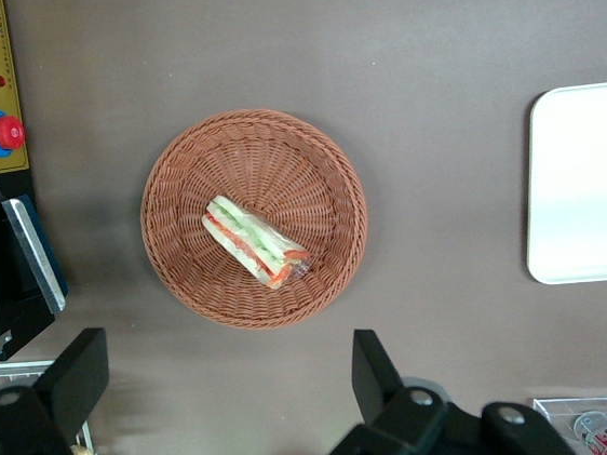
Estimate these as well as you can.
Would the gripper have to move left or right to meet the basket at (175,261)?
left

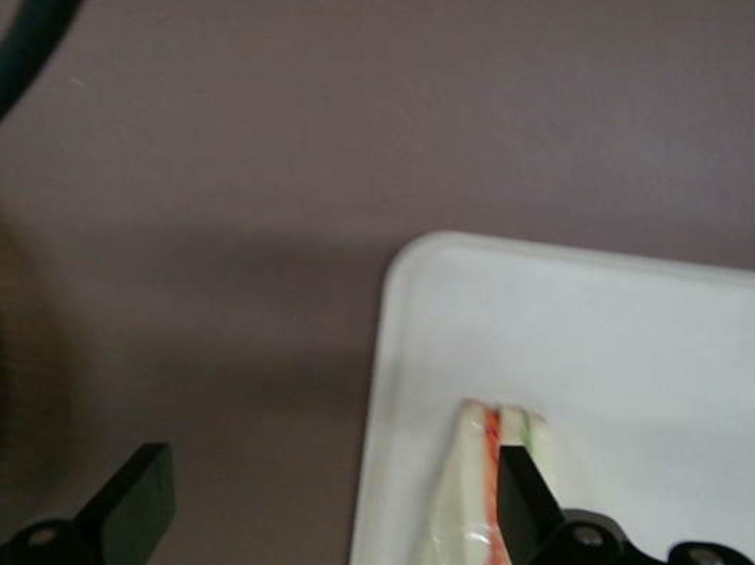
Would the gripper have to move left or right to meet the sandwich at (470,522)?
right

